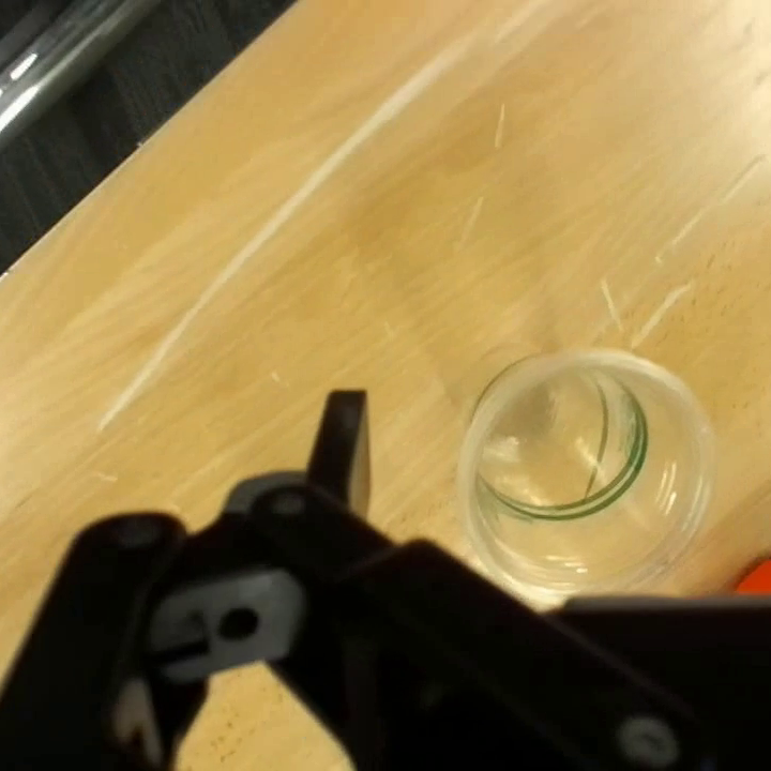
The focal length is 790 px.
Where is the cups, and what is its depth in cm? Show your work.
Position in the image: (572, 481)
Endpoints: (456, 495), (711, 451)
Apparent size = sqrt((711 - 456)**2 + (495 - 451)**2) = 259 px
True size ~ 12.8 cm
Depth = focal length * true size / apparent size = 790 * 12.8 / 259 = 39.0 cm
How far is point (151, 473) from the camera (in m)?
0.35
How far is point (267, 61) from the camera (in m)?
0.33
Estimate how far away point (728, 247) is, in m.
0.37
